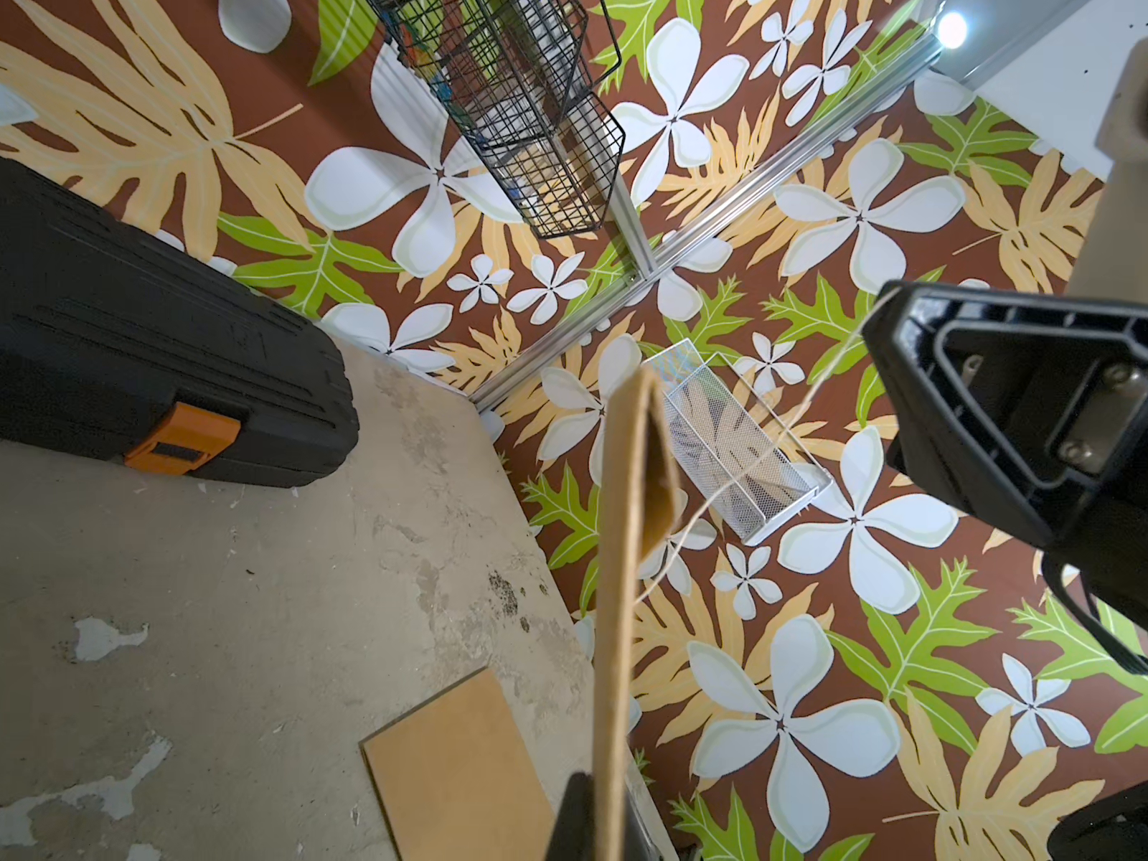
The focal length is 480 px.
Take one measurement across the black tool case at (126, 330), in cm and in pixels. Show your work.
Real size ≈ 13.7 cm
Opposite edges: (96, 458), (150, 235)
Apparent size = √((150 - 96)² + (458 - 235)²) = 229 px
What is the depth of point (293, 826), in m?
0.261
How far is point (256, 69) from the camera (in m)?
0.385
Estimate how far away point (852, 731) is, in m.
0.605
